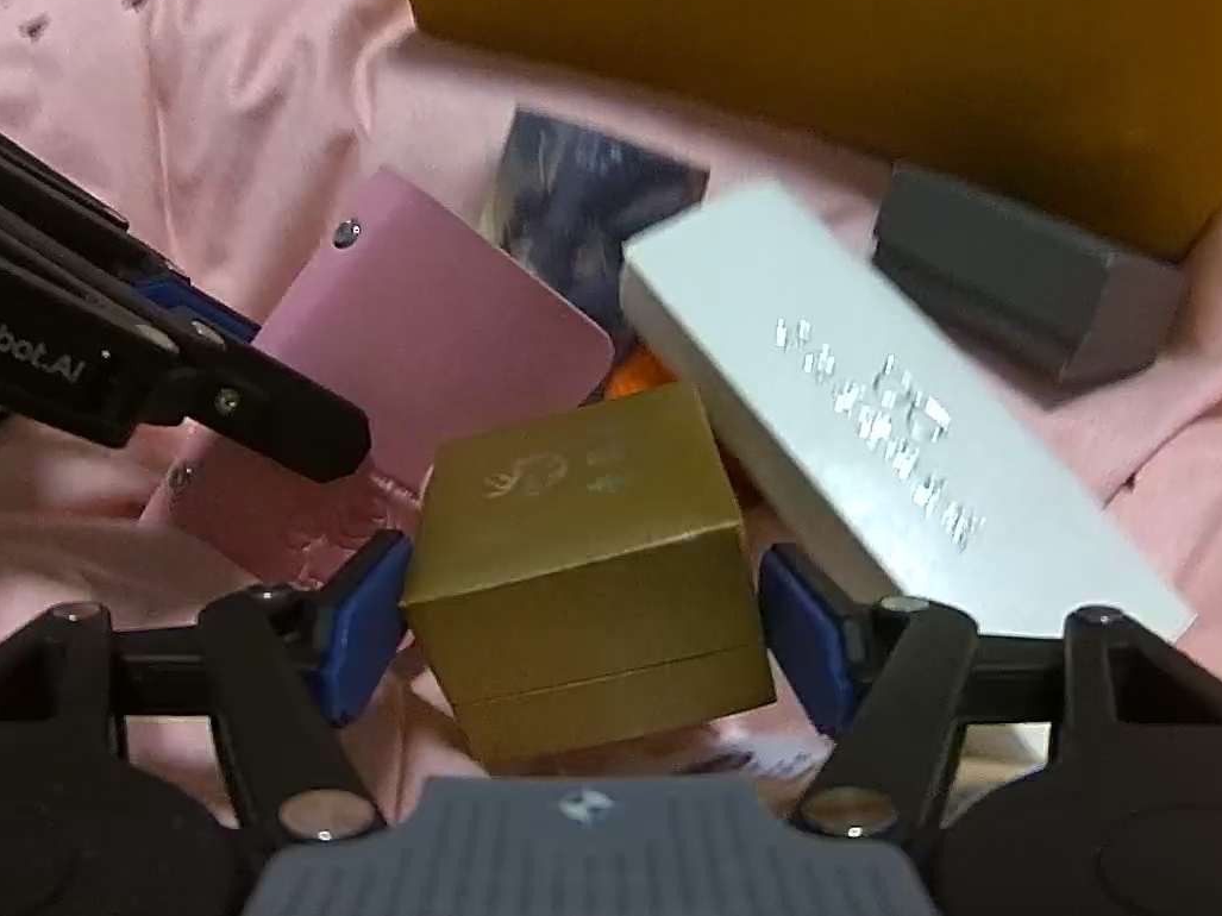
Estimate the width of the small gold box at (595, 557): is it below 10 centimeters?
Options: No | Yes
Yes
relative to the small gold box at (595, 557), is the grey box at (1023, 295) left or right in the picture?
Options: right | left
right
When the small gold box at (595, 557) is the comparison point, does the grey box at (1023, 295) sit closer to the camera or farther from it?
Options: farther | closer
farther
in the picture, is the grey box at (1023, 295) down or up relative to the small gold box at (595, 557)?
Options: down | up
up
